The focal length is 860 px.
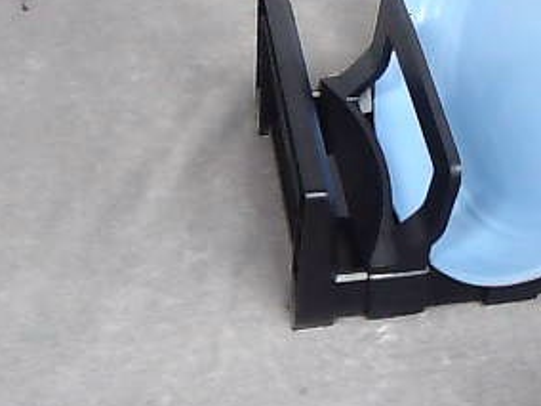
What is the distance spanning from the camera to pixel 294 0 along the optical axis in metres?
0.471

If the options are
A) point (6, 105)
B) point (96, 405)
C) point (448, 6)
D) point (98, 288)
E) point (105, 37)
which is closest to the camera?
point (96, 405)

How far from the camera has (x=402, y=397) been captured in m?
0.321

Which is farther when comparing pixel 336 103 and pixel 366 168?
pixel 336 103

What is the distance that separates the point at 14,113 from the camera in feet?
1.346

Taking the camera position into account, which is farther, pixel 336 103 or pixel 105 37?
pixel 105 37

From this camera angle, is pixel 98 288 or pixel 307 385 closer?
pixel 307 385

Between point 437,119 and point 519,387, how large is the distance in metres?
0.110

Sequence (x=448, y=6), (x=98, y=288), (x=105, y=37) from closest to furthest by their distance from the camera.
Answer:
(x=98, y=288), (x=448, y=6), (x=105, y=37)

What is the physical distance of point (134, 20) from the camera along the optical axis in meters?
0.454

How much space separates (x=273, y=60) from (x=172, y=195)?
8.1 cm

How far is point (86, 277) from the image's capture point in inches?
13.94

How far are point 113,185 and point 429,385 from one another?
0.159m

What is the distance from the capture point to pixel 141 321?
0.341m

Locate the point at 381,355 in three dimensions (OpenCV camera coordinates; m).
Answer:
(0.043, 0.059, 0.333)

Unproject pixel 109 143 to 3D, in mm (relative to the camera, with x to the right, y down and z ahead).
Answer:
(-69, -26, 400)

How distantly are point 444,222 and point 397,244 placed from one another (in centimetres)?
2.7

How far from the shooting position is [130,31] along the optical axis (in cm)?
44.9

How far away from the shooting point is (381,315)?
1.121 feet

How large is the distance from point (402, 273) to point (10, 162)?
175 millimetres

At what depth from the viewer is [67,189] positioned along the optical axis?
1.254 ft

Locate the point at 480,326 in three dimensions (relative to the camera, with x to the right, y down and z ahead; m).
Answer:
(0.085, 0.050, 0.342)

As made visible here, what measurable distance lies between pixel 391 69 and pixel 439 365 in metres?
0.135
